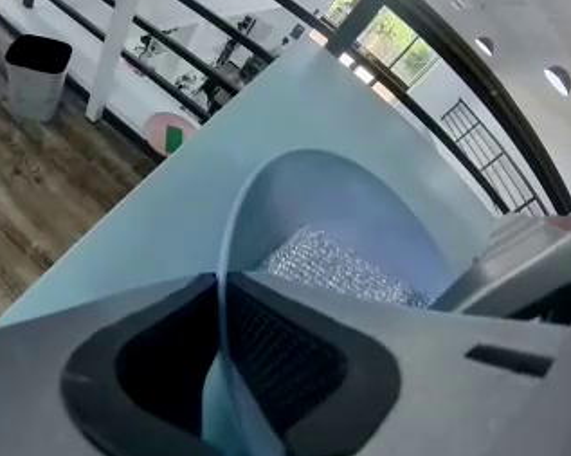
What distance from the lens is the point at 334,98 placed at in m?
0.430

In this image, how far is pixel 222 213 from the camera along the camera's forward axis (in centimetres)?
17.4

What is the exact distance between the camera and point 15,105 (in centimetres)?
62.1

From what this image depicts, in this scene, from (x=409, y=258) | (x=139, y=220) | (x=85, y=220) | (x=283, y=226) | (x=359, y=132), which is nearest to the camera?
(x=139, y=220)

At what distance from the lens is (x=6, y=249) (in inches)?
22.79

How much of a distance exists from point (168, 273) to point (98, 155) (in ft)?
3.373

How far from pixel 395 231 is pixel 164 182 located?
185 millimetres

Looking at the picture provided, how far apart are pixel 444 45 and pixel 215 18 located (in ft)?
2.376

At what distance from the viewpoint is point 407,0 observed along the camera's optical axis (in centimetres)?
56.8

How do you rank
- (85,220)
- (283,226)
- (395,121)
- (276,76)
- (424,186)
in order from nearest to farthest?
(283,226), (276,76), (424,186), (395,121), (85,220)

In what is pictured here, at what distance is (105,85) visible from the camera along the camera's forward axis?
76.7cm

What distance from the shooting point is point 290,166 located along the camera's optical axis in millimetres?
173

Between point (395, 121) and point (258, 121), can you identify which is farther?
point (395, 121)

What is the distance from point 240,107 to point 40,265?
837mm

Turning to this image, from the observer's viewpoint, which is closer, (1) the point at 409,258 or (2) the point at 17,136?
(1) the point at 409,258

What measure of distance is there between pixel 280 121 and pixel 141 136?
927 millimetres

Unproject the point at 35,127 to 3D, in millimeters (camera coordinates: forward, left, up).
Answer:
(710, 949, 326)

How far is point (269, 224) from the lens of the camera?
0.170 meters

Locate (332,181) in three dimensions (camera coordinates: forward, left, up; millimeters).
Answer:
(206, -35, 34)

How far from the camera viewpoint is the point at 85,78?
82.4 centimetres

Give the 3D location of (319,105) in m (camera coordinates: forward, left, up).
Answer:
(0.372, -0.055, 0.172)

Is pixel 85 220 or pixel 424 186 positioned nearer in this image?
pixel 424 186

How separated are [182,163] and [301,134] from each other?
16.3 centimetres
